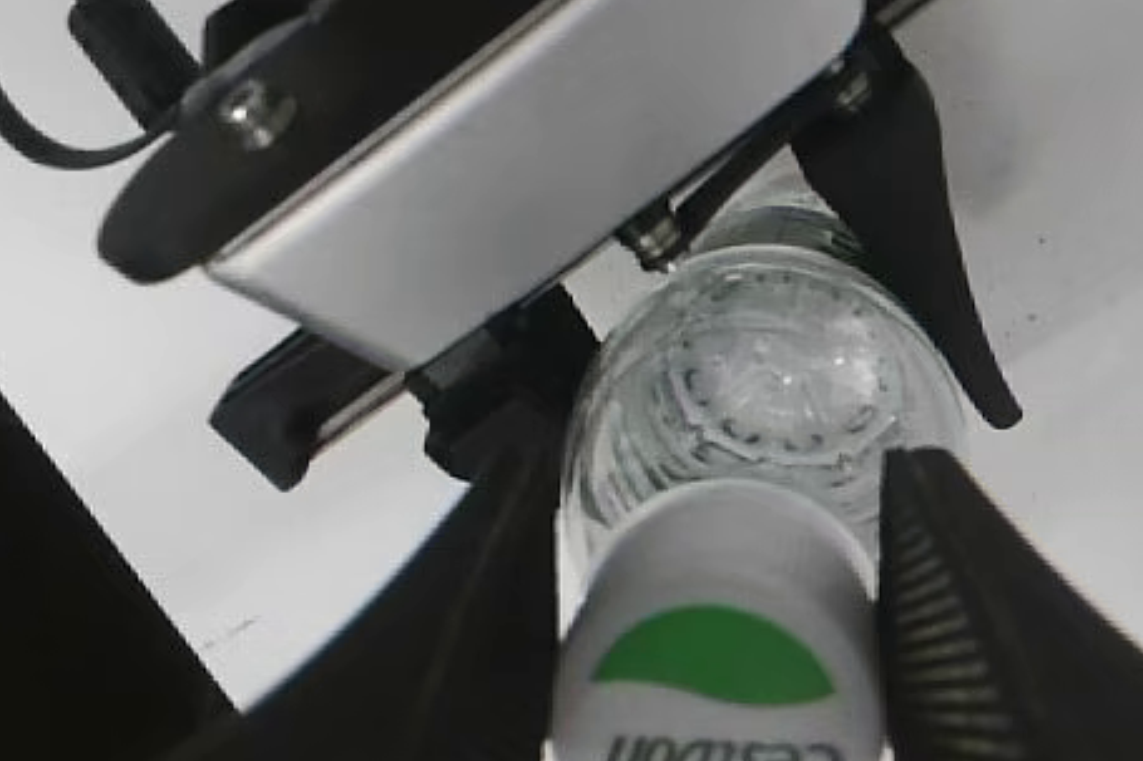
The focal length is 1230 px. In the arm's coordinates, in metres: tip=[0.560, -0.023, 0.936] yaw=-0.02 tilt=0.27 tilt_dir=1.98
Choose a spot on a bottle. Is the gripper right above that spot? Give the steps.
Bottle: pixel (744, 405)
Where the gripper would land: (725, 544)
Error right in the picture ~ -0.002 m
Error up in the picture ~ 0.000 m
Picture right, in the arm's axes = (cos(yaw), sin(yaw)) = (cos(-0.02), sin(-0.02)) = (1.000, -0.020)
Picture up, in the arm's axes = (-sin(yaw), cos(yaw)) = (0.020, 1.000)
Move = error right * picture right + error up * picture up = -0.002 * (1.000, -0.020) + 0.000 * (0.020, 1.000) = (-0.002, 0.000) m
New position = tip + move = (0.560, -0.023) + (-0.002, 0.000) = (0.558, -0.023) m
Distance to move = sqrt((-0.002)**2 + 0.000**2) = 0.002 m
Lined up (within 0.02 m)? 0.002 < 0.02, so yes
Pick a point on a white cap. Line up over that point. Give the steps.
White cap: pixel (717, 707)
Where the gripper would land: (725, 544)
Error right in the picture ~ 0.001 m
Error up in the picture ~ -0.009 m
Picture right, in the arm's axes = (cos(yaw), sin(yaw)) = (cos(-0.02), sin(-0.02)) = (1.000, -0.020)
Picture up, in the arm's axes = (-sin(yaw), cos(yaw)) = (0.020, 1.000)
Move = error right * picture right + error up * picture up = 0.001 * (1.000, -0.020) + (-0.009) * (0.020, 1.000) = (0.001, -0.009) m
New position = tip + move = (0.560, -0.023) + (0.001, -0.009) = (0.561, -0.032) m
Distance to move = sqrt(0.001**2 + (-0.009)**2) = 0.009 m
Lined up to begin with (within 0.02 m)? 0.009 < 0.02, so yes
